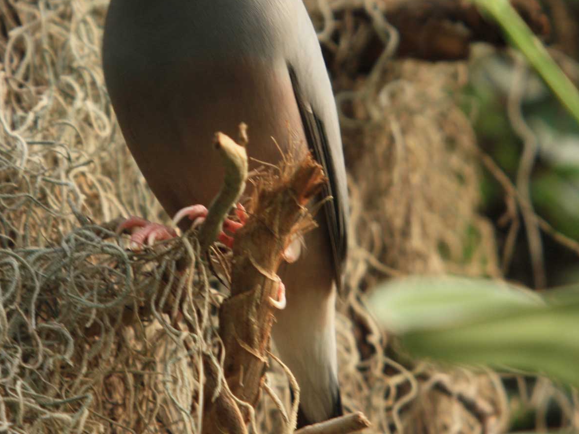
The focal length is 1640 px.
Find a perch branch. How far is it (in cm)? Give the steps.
Pixel: (423, 29)
Edges: (322, 48), (543, 12)
Size in pixels = sqrt((543 - 322)^2 + (48 - 12)^2) = 224 px
Real size: about 5.4 cm
Depth = focal length * real size / size in pixels = 1640 * 5.4 / 224 = 39.5 cm
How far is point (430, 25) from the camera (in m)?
0.39
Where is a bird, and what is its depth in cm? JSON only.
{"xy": [225, 68], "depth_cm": 32.5}
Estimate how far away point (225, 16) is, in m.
0.33
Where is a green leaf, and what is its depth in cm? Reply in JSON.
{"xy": [574, 355], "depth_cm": 26.7}
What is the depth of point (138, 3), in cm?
33.0
